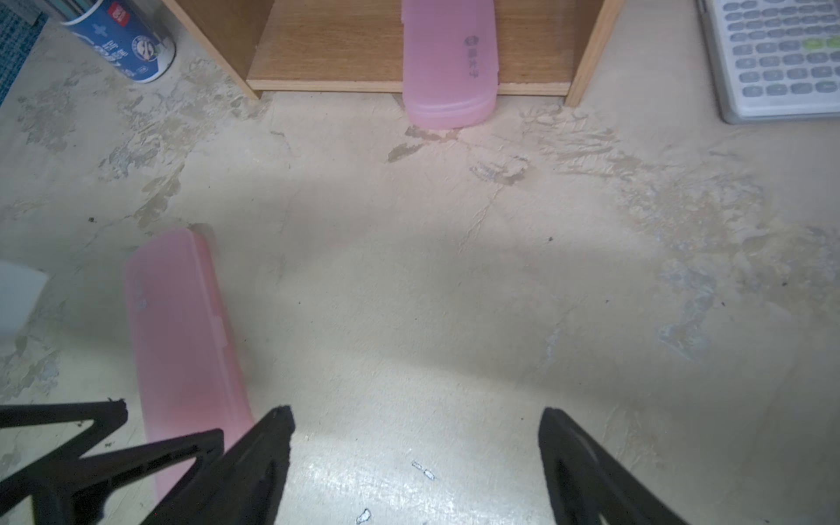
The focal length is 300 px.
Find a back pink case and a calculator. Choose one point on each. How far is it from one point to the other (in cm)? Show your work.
Back pink case: pixel (194, 398), depth ≈ 22.7 cm
Calculator: pixel (759, 75), depth ≈ 21.4 cm
Gap in the image plane ≈ 47.7 cm
Depth gap = 22.7 − 21.4 = 1.3 cm
Total distance = √(gap in the image plane² + depth gap²) = √(47.7² + 1.3²) = 47.7 cm
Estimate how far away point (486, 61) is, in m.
0.231
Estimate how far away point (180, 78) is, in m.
0.354
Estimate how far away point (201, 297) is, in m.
0.251
